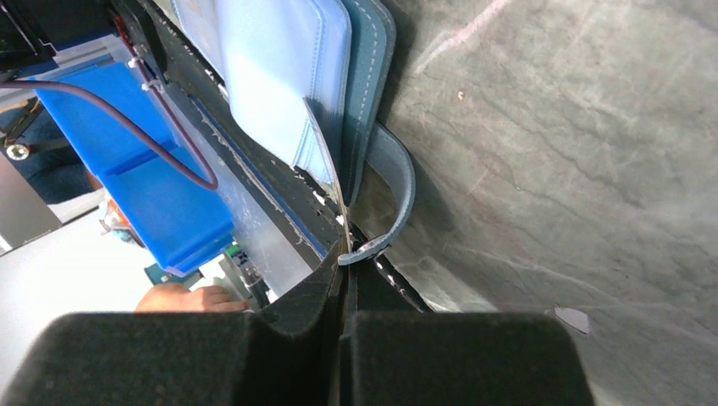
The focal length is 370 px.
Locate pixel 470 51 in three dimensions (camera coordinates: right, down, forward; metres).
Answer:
(0.023, -0.033, 0.081)

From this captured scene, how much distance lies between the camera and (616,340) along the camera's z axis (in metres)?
0.094

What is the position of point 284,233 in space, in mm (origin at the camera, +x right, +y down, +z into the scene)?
(-68, 28, 312)

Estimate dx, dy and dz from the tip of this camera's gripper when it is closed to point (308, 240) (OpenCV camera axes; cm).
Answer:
(-3.5, 0.9, 11.2)

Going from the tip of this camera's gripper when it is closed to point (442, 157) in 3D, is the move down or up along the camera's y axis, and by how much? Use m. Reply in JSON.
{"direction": "up", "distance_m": 0.031}

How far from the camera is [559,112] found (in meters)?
0.073

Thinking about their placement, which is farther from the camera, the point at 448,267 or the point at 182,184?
the point at 182,184

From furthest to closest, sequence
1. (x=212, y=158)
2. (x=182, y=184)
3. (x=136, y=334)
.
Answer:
(x=182, y=184) → (x=212, y=158) → (x=136, y=334)

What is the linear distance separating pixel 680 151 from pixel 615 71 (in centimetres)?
1.7

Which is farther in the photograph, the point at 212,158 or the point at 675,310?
the point at 212,158

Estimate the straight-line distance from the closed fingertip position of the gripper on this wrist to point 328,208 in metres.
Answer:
0.059

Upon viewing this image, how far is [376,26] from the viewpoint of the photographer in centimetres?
9.1

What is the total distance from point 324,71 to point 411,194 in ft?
0.153

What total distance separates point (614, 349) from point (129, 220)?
21.45 inches

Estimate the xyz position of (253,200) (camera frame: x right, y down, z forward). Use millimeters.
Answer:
(-106, 0, 347)

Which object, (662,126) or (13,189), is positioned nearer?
(662,126)

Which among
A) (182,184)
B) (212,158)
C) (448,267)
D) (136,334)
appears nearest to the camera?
(136,334)

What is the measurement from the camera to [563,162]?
0.078m

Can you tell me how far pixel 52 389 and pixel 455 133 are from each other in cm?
9.1

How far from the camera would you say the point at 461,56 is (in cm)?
8.4

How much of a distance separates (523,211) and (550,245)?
0.036 ft

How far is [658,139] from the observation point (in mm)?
62

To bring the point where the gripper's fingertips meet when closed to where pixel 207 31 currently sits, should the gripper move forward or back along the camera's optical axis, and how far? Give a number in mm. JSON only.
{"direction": "forward", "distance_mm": 27}

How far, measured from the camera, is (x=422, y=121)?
0.349 feet

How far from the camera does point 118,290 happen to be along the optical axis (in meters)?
2.782

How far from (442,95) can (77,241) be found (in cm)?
365.9

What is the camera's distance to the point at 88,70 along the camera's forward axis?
0.513m
